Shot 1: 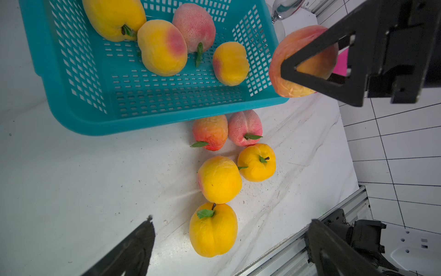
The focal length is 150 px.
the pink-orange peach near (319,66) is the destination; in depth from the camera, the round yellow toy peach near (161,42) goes closer
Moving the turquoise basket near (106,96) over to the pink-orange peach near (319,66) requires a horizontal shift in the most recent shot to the right.
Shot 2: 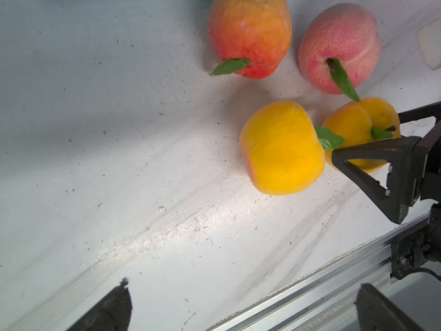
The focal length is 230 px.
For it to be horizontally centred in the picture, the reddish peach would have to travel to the left.
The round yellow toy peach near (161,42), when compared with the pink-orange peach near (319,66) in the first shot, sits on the left.
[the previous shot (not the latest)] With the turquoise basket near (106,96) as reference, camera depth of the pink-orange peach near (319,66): closer.
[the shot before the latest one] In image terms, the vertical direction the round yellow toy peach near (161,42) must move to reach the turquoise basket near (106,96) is down.
